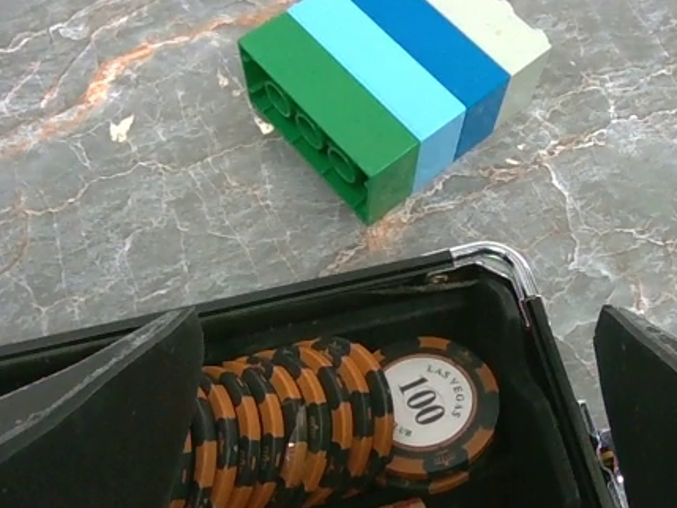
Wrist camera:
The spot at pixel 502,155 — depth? Maybe 0.230 meters.
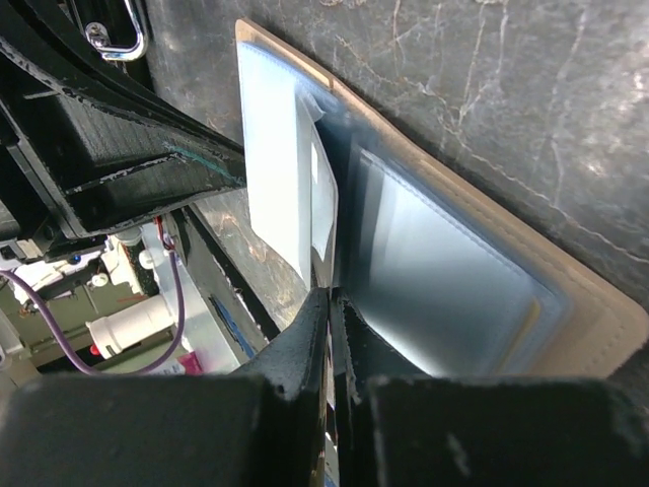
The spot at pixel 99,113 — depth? Maybe 0.178 meters.
